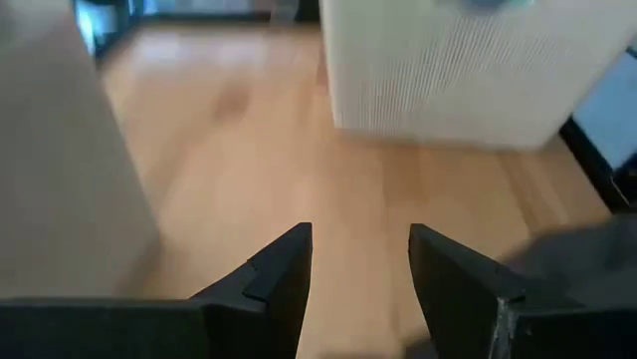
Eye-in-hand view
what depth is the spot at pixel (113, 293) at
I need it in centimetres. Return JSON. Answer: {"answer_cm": 26.1}
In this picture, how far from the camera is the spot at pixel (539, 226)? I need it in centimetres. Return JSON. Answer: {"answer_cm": 32.8}
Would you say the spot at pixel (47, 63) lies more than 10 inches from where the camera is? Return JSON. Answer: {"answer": false}
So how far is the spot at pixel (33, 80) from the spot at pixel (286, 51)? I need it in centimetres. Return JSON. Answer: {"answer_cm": 51.7}
